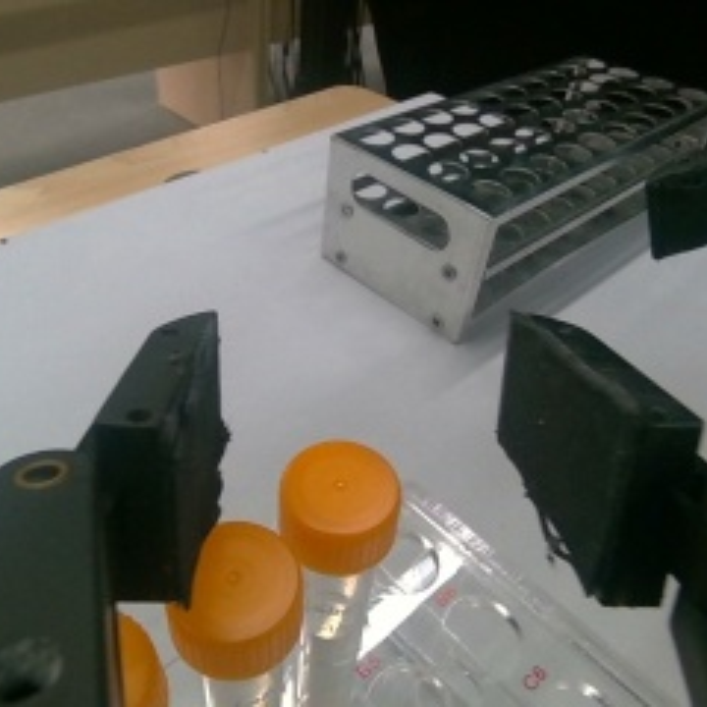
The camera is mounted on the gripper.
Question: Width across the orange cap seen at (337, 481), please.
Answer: 0.8 in

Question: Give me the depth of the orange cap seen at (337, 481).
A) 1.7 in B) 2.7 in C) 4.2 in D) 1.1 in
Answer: C) 4.2 in

